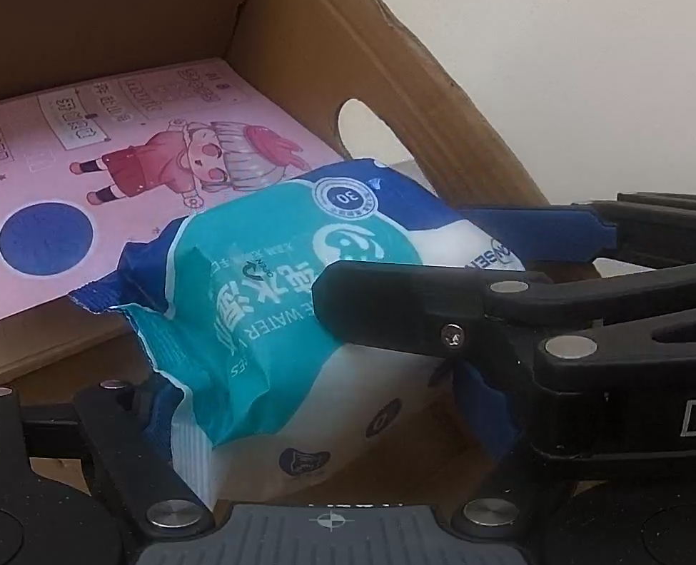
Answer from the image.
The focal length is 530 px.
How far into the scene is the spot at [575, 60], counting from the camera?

15.7 inches

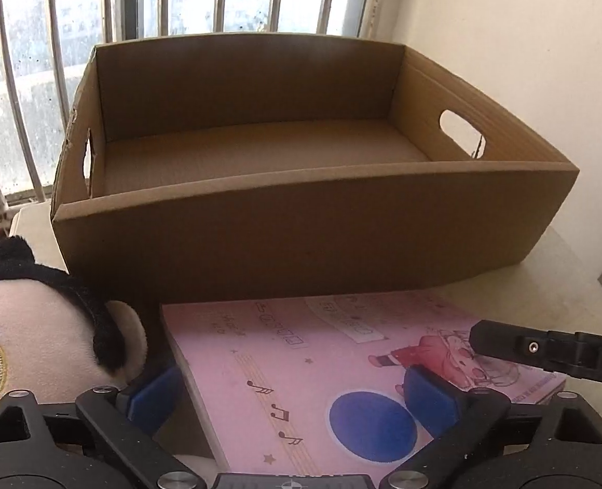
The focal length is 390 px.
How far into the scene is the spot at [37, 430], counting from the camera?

2.6 inches

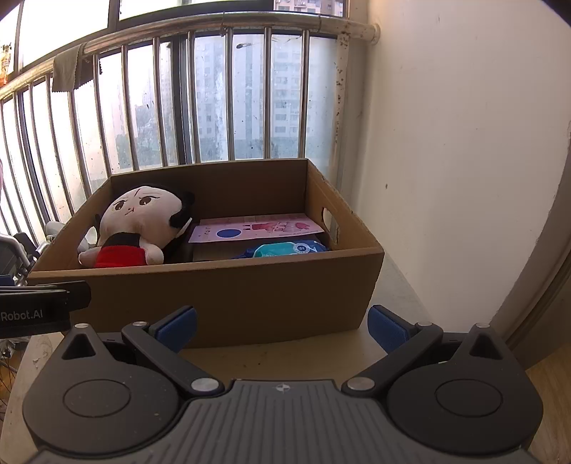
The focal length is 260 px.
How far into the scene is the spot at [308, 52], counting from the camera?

25.7 inches

